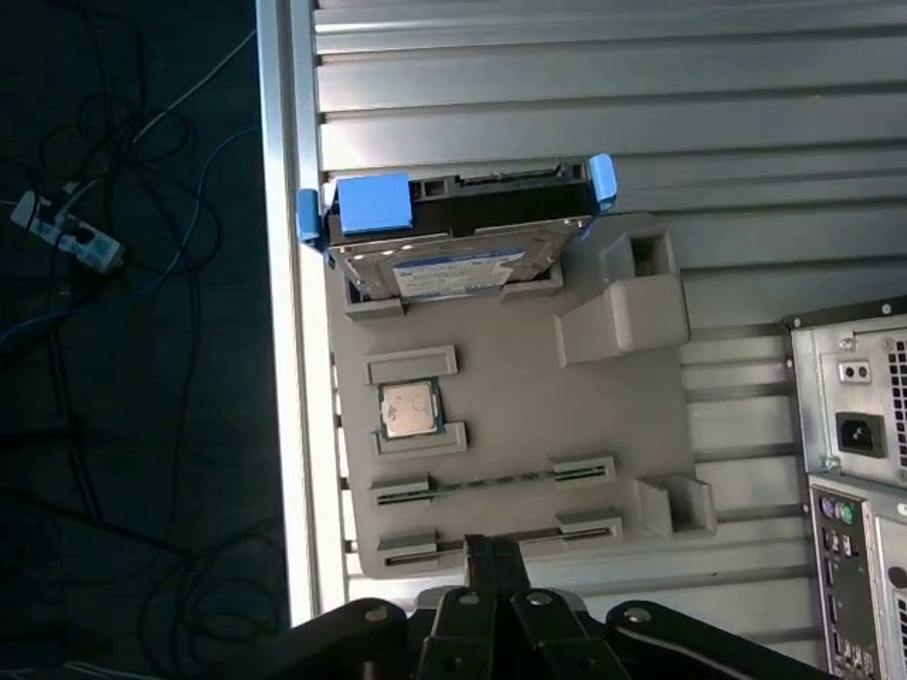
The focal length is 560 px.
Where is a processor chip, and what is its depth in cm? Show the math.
Location: (408, 411)
Edges: (379, 413), (441, 405)
Apparent size = sqrt((441 - 379)^2 + (413 - 405)^2) = 63 px
Actual size ≈ 3.8 cm
Distance = focal length * actual size / apparent size = 560 * 3.8 / 63 = 33.8 cm
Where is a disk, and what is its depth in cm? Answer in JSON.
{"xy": [454, 254], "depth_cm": 23.5}
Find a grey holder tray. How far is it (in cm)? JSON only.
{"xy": [595, 427], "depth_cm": 35.4}
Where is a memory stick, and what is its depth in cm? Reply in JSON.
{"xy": [489, 483], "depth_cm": 34.1}
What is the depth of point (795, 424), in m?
0.36
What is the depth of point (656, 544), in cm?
35.9
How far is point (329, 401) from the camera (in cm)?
35.7
